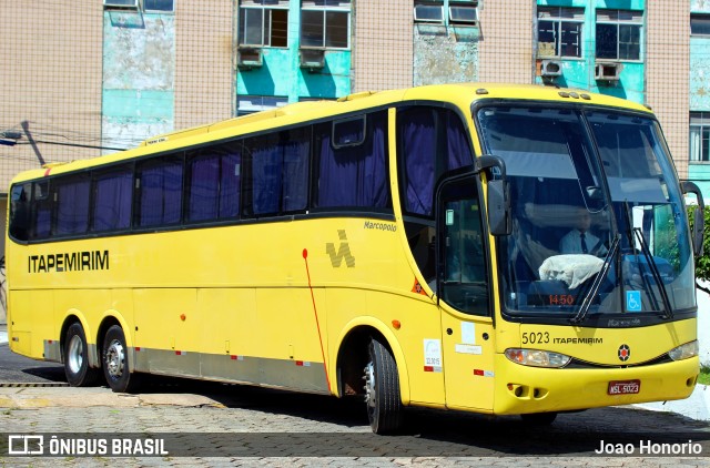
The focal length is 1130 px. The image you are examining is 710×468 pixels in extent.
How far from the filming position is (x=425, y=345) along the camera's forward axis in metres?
10.5

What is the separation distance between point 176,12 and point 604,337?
997 inches

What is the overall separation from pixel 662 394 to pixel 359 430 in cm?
312

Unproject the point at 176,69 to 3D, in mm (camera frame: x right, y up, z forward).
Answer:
(-5134, 4750, 32688)

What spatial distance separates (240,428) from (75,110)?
73.7 ft

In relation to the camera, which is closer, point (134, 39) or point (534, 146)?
point (534, 146)

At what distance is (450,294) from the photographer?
1023cm

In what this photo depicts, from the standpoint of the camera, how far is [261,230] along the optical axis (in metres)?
13.1

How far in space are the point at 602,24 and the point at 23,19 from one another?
17.0 metres

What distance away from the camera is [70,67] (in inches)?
1275

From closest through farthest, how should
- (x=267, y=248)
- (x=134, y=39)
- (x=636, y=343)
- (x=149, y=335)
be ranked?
(x=636, y=343)
(x=267, y=248)
(x=149, y=335)
(x=134, y=39)

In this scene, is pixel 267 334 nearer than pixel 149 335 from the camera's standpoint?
Yes

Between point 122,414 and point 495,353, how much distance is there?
4983 millimetres

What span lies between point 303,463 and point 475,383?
66.4 inches

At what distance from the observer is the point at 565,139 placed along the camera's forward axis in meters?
10.4

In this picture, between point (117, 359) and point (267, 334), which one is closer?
point (267, 334)

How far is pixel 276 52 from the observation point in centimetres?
3334

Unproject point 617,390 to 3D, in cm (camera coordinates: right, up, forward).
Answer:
(227, -136, 980)

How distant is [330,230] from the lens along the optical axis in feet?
39.0

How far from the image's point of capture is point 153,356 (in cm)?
1546

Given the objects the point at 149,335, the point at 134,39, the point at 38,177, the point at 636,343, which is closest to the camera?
the point at 636,343

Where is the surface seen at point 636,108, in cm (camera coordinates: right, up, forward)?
(275, 123, 1110)

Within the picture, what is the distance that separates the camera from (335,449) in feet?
33.4
